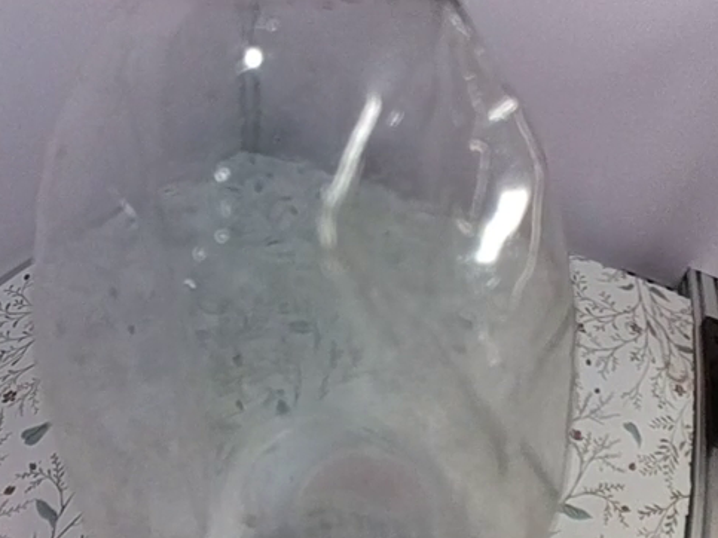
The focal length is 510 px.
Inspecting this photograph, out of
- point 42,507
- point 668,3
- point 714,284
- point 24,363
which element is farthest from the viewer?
point 714,284

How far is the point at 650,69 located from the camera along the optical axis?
19.87 inches

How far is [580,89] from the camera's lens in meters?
0.555

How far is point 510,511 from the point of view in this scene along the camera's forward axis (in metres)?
0.322

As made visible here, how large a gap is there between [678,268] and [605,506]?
432mm

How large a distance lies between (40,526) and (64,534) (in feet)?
0.067

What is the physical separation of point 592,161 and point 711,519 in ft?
1.459

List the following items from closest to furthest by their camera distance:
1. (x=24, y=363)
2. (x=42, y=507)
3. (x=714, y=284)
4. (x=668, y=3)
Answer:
(x=42, y=507)
(x=24, y=363)
(x=668, y=3)
(x=714, y=284)

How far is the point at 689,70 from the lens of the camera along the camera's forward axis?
48.5cm

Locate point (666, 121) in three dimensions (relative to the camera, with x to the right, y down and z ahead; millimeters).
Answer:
(381, -181, 529)

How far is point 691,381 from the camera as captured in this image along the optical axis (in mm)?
441

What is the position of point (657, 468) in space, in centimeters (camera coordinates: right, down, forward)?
(25.5, 16.9, 35.7)

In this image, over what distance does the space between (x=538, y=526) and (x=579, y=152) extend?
461mm

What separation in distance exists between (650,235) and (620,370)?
0.261 metres

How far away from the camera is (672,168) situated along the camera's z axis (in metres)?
0.556

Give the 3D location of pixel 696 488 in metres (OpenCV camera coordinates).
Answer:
(0.289, 0.186, 0.339)

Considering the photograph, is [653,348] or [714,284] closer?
[653,348]

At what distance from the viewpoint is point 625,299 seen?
54.4 cm

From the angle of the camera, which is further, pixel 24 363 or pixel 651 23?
pixel 651 23

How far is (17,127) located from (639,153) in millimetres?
745

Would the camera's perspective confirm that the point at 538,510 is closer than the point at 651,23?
Yes

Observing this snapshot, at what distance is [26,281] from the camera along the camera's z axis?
48.4 cm

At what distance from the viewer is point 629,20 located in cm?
48.5
